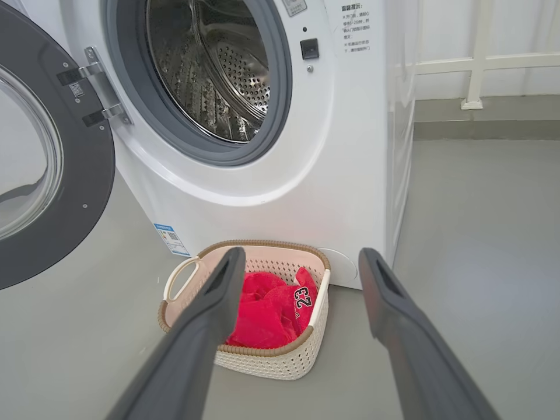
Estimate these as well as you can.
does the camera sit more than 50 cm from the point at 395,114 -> Nope.
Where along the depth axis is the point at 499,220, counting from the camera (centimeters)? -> Approx. 61 cm.
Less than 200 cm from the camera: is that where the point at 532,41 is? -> Yep.
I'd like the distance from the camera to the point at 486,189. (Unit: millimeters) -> Approx. 706 mm.
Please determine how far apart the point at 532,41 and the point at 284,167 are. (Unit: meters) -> Approx. 1.02 m.
